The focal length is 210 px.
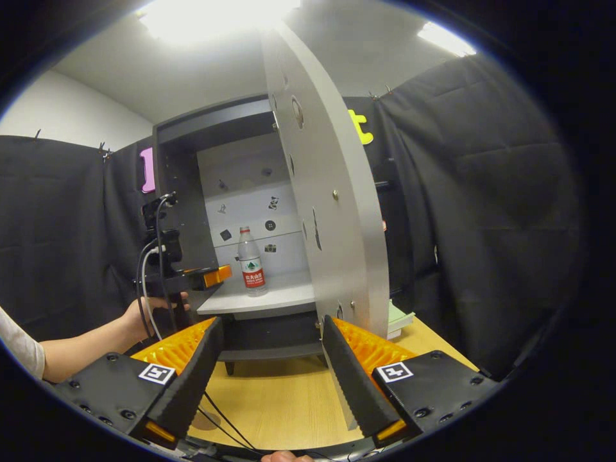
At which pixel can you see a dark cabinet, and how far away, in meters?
[181, 167], 0.478 meters

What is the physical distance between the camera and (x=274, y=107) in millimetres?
357

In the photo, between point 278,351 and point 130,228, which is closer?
point 278,351

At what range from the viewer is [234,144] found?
0.62 metres

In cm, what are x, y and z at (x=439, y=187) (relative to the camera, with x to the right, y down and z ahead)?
(59.4, -21.5, 76.0)

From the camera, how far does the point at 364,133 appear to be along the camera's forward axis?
0.99 meters

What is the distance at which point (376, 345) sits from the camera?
0.10 m

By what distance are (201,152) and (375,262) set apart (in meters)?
0.72

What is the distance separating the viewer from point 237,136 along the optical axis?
553 millimetres

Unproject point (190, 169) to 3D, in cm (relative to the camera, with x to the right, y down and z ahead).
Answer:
(-35.8, -22.3, 53.7)

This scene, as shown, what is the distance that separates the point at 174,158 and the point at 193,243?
278 millimetres

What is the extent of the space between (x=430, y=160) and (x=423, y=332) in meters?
0.80

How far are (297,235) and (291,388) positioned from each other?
1.825 feet

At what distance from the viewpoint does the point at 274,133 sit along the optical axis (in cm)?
63.7

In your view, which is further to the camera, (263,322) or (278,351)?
(263,322)

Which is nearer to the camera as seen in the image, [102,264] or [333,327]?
[333,327]

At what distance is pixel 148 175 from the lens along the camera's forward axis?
702 mm

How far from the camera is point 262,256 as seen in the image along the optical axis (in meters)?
0.64
